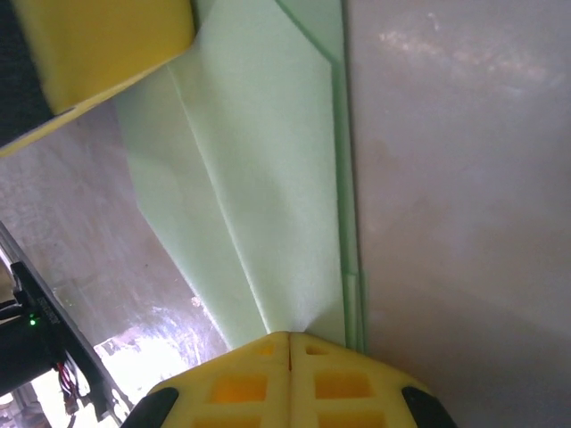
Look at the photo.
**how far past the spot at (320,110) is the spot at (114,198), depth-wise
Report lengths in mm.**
about 86 millimeters

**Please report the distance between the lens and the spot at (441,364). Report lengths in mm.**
about 71 millimeters

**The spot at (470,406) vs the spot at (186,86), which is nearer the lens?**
the spot at (470,406)

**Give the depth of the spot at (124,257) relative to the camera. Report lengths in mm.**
about 171 millimeters

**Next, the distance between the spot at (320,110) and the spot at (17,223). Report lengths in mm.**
about 378 millimeters

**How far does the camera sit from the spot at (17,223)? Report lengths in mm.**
about 337 millimeters

